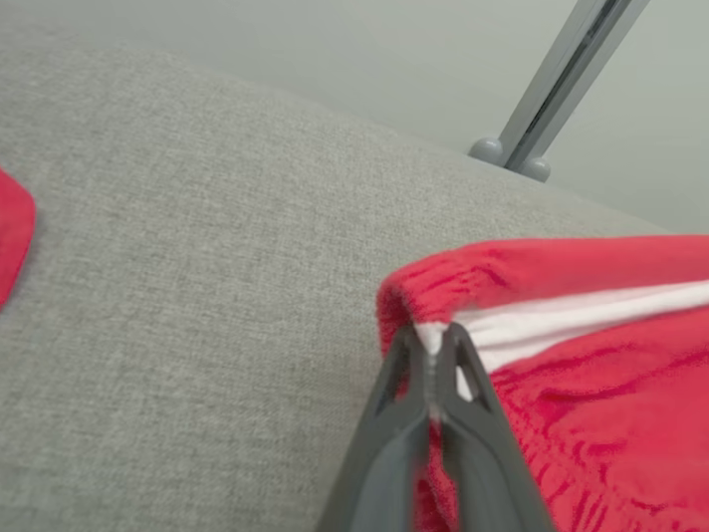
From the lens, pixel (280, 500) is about 0.114 m away.
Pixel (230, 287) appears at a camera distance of 0.156 m.
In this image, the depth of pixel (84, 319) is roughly 0.136 m.
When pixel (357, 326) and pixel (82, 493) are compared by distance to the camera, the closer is pixel (82, 493).
